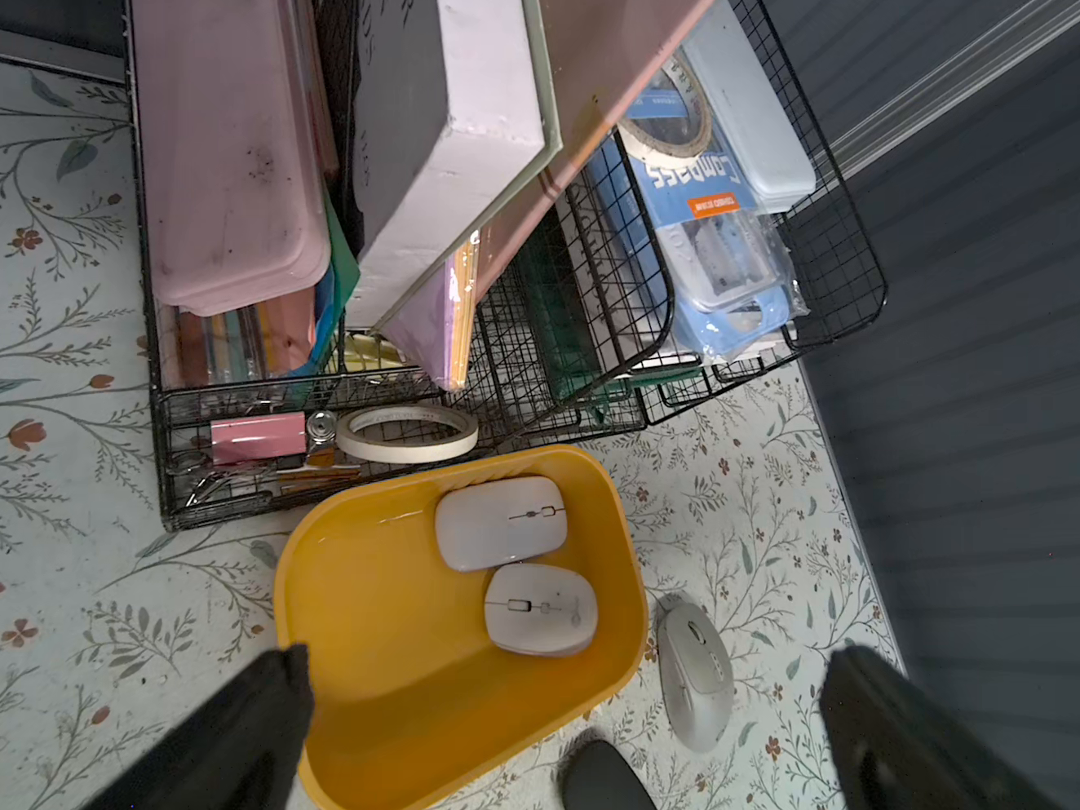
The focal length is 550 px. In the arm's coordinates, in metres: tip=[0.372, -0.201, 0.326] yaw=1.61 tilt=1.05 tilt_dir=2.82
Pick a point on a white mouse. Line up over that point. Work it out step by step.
White mouse: pixel (540, 600)
Going straight down, the gripper lands at: (287, 668)
Gap right in the picture ~ 0.157 m
Gap up in the picture ~ 0.041 m
Picture right, in the arm's axes = (cos(yaw), sin(yaw)) = (cos(1.61), sin(1.61)) = (-0.039, 0.999)
Picture up, in the arm's axes = (-sin(yaw), cos(yaw)) = (-0.999, -0.039)
Move = gap right * picture right + gap up * picture up = 0.157 * (-0.039, 0.999) + 0.041 * (-0.999, -0.039) = (-0.047, 0.155) m
Target = tip + move = (0.372, -0.201) + (-0.047, 0.155) = (0.325, -0.046) m
Distance to move = sqrt((-0.047)**2 + 0.155**2) = 0.162 m
Already lined up (within 0.02 m)? 0.162 >= 0.02, so no
